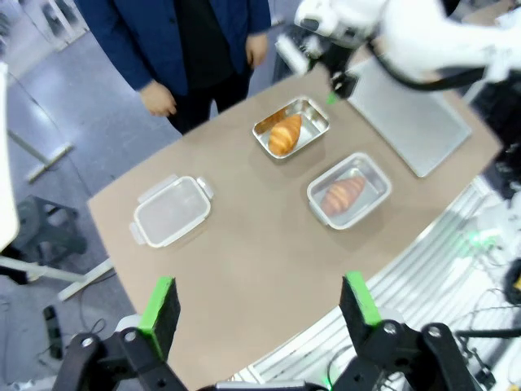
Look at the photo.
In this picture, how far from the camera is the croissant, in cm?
73.7
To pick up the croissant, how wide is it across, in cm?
7.4
